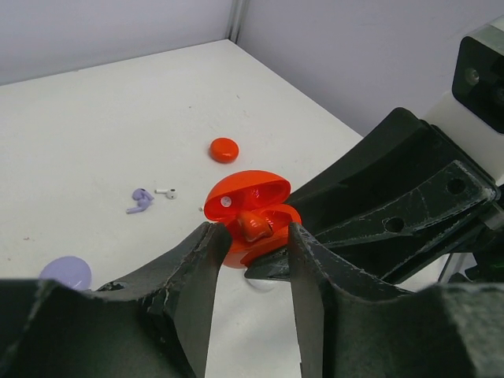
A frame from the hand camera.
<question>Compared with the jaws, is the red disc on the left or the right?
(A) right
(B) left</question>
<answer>(B)</answer>
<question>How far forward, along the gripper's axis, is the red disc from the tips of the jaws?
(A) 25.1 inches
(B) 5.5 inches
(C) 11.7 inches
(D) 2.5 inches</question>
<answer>(C)</answer>
